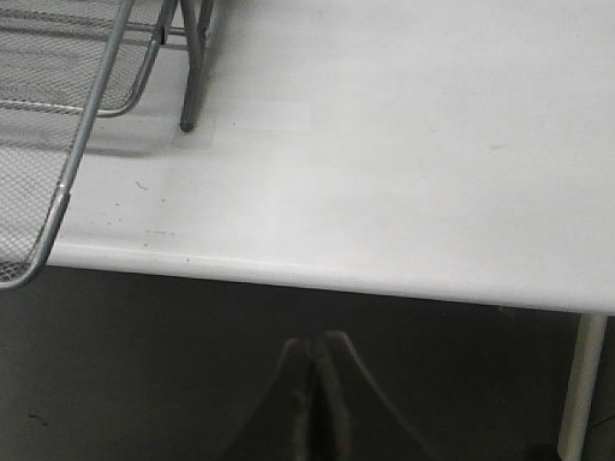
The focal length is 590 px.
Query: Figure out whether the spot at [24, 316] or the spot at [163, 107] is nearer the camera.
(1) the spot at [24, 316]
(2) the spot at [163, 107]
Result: (2) the spot at [163, 107]
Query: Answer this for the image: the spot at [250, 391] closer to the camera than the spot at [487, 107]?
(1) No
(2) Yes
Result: (1) No
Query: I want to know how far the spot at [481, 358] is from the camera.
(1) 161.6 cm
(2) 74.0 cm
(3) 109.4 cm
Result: (3) 109.4 cm
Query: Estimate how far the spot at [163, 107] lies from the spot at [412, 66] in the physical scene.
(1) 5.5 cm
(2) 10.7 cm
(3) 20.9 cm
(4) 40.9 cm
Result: (3) 20.9 cm
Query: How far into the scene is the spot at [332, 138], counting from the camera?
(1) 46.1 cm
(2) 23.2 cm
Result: (1) 46.1 cm
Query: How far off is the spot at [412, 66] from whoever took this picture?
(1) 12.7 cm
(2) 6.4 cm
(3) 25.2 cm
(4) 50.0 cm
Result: (4) 50.0 cm
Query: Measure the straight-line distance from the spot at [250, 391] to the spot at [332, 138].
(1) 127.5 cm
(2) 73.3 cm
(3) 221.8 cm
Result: (2) 73.3 cm
